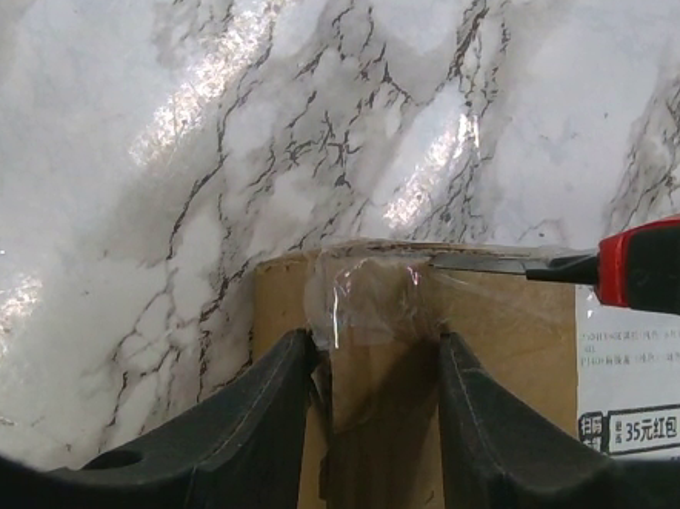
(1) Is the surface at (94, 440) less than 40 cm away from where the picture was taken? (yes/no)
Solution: yes
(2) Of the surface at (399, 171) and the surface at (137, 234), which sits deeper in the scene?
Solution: the surface at (399, 171)
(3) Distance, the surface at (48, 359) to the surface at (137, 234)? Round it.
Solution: 4 cm
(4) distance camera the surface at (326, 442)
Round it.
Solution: 14 cm
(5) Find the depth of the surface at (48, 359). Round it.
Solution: 18 cm
